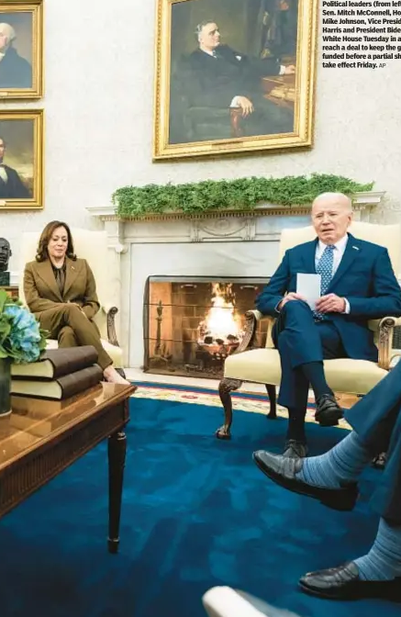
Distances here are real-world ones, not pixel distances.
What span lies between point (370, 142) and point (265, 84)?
2.53ft

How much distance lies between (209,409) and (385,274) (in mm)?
1034

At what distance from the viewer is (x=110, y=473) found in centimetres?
109

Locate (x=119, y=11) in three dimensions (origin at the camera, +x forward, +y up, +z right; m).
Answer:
(2.59, 1.61, -0.44)

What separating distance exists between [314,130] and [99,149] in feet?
4.42

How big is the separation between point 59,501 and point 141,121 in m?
2.32

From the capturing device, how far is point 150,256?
325 cm

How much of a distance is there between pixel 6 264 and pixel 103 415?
2480 mm

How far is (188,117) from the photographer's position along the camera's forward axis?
2.96 metres

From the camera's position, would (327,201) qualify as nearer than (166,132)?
Yes

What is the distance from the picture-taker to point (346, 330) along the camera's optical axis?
5.57ft

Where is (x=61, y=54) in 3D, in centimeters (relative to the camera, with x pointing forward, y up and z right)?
(260, 138, -76)

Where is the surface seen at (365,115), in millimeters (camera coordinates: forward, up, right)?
(2639, 1082, 926)

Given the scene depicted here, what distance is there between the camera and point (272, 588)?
0.84 metres

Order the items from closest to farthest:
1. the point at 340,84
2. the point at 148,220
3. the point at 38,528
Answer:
1. the point at 38,528
2. the point at 340,84
3. the point at 148,220

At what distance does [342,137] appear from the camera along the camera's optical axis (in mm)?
2760

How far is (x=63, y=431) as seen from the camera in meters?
0.81

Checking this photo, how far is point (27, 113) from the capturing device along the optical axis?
3205 millimetres

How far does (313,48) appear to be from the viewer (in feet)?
9.06

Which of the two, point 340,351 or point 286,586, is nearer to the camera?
point 286,586

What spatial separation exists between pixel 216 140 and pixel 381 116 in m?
1.01

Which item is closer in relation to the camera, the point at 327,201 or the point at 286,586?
the point at 286,586

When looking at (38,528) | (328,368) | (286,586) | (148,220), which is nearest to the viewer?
(286,586)
